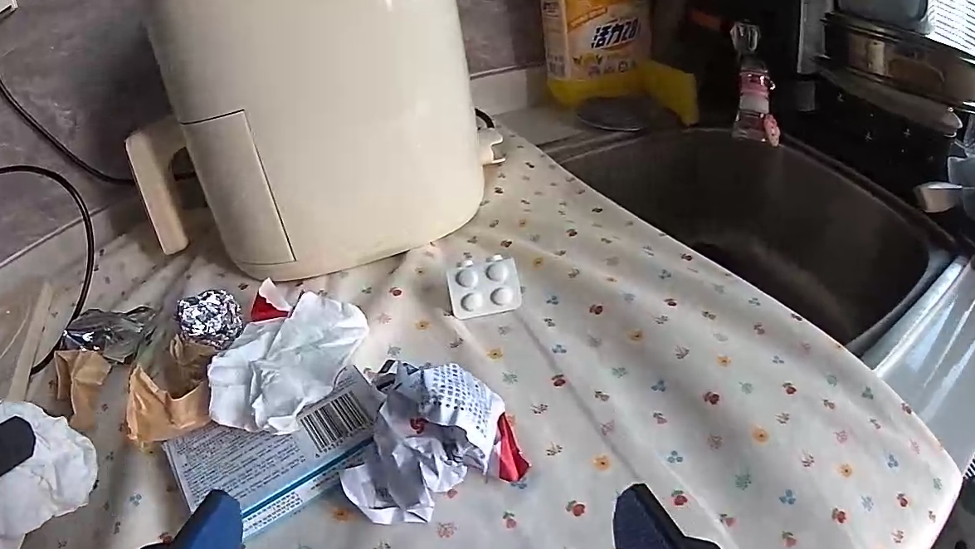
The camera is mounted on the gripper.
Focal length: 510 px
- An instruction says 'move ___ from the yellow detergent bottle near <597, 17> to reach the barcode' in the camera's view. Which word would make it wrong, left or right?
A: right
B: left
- A
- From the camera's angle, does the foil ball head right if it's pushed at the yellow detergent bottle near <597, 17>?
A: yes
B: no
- A
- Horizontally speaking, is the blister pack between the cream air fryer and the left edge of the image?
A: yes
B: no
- B
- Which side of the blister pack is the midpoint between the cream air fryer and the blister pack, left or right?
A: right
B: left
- B
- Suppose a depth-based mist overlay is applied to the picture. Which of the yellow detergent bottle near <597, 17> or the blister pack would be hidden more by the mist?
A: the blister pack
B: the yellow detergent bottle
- B
